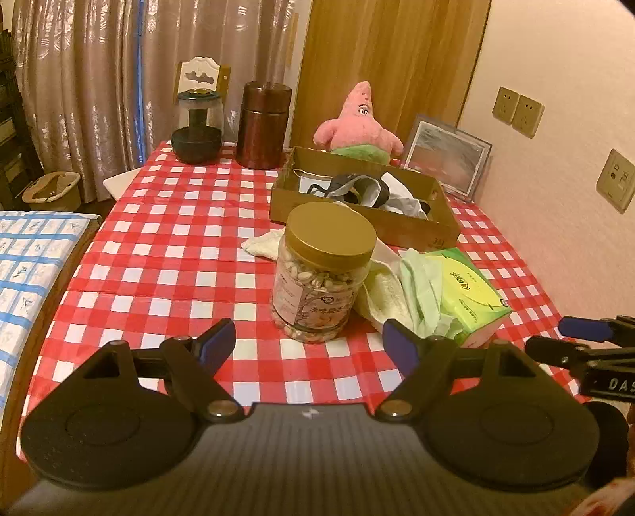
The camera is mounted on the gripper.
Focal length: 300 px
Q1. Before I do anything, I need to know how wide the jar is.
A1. 9.0 cm.

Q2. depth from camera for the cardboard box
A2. 48.4 cm.

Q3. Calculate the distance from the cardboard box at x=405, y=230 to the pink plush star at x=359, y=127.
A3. 29.7 cm.

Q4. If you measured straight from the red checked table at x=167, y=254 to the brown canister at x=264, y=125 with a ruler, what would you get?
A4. 35.6 cm.

